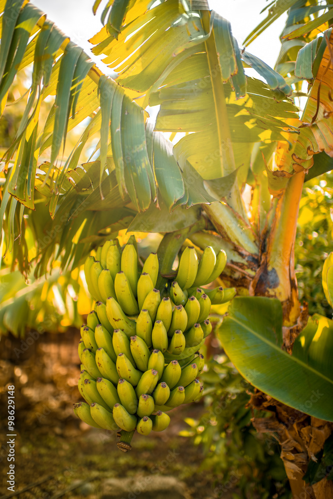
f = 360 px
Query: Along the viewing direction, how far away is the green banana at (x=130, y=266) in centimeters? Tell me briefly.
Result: Looks like 100.6 cm.
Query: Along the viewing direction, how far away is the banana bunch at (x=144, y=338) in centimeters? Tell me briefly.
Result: Looks like 92.3 cm.
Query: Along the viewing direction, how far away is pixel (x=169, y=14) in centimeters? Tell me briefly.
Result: Looks like 97.2 cm.
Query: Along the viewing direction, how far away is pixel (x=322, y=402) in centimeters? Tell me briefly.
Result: Looks like 103.9 cm.
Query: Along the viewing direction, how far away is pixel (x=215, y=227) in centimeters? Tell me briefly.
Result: Looks like 119.6 cm.
